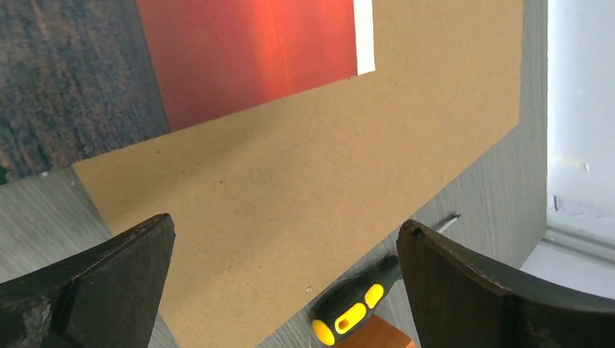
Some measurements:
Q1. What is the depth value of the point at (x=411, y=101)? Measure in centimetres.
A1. 30cm

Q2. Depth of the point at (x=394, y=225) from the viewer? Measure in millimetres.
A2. 322mm

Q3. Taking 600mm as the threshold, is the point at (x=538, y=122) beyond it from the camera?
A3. no

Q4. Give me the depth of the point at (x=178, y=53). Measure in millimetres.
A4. 176mm

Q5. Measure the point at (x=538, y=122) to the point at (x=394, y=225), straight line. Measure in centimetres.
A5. 28cm

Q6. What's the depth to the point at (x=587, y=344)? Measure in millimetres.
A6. 55mm

